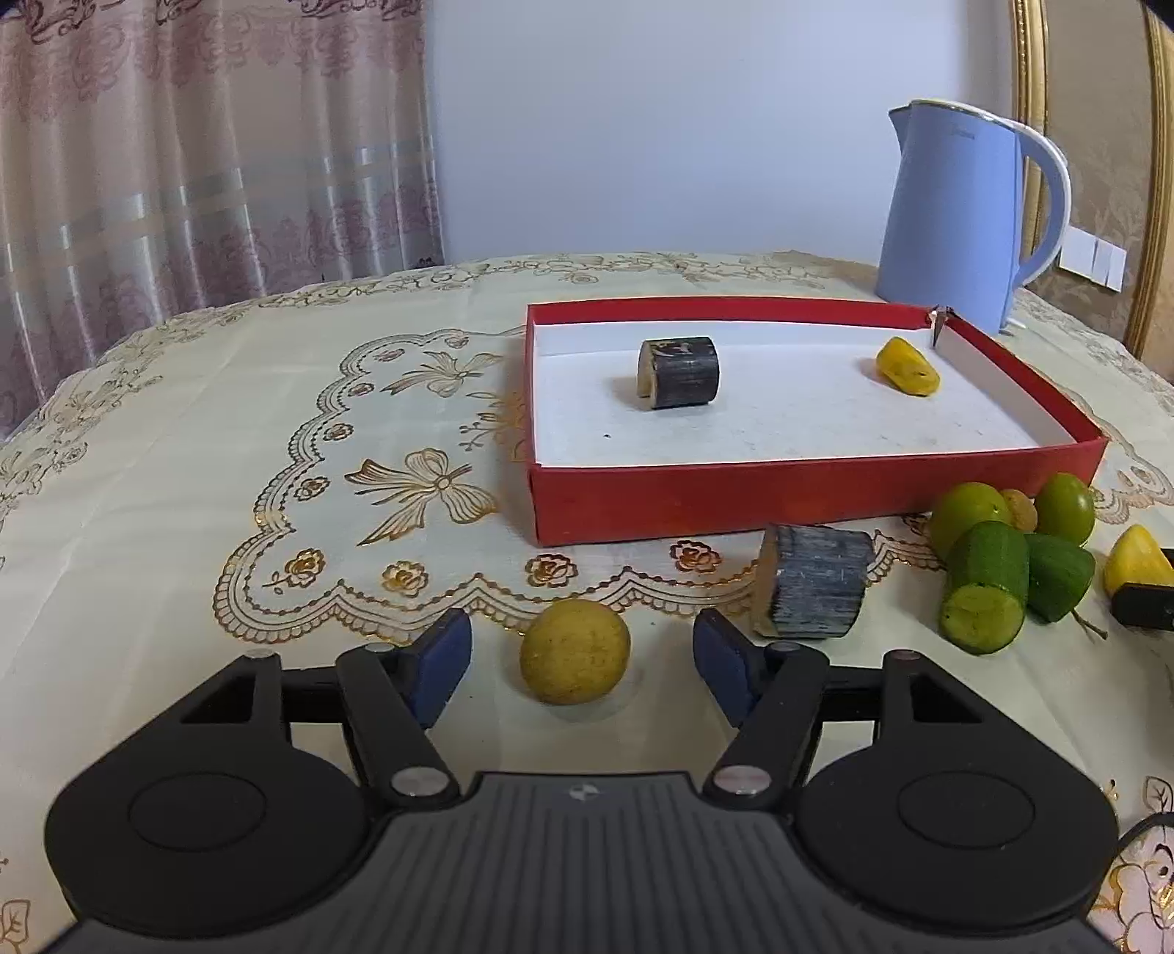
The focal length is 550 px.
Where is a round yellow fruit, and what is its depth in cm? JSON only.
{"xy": [577, 647], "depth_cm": 13.8}
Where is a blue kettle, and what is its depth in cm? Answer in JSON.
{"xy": [955, 213], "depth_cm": 38.8}
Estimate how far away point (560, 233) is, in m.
1.18
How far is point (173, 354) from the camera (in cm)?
40.9
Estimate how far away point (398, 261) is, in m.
1.19
